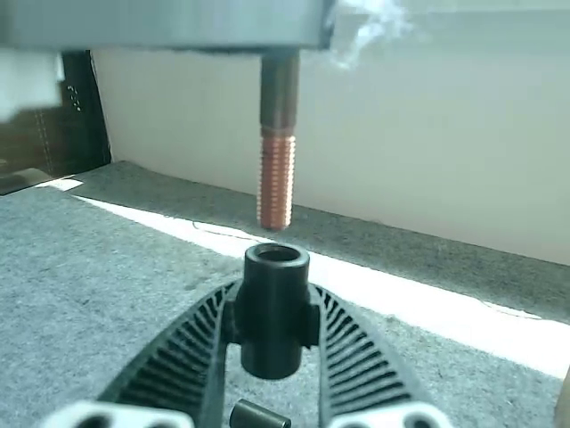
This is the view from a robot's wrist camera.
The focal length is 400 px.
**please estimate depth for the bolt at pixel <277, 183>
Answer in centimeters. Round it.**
The camera is 11 cm from the bolt at pixel <277, 183>.

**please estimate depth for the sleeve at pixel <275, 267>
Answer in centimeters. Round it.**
The camera is 11 cm from the sleeve at pixel <275, 267>.

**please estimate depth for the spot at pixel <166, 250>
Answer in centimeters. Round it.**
The camera is 47 cm from the spot at pixel <166, 250>.

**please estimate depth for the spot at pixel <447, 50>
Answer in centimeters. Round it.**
The camera is 41 cm from the spot at pixel <447, 50>.

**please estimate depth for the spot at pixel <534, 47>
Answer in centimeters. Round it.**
The camera is 38 cm from the spot at pixel <534, 47>.

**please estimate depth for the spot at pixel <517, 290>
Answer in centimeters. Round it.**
The camera is 39 cm from the spot at pixel <517, 290>.

